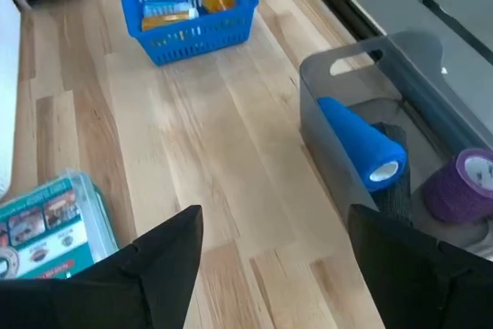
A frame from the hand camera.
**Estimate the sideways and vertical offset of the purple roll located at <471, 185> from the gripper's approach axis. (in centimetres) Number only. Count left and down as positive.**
[-15.5, 3.8]

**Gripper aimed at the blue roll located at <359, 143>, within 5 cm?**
no

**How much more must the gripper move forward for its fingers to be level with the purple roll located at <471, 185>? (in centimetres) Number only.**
11.0

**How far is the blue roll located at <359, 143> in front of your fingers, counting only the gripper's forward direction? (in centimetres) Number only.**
12.7

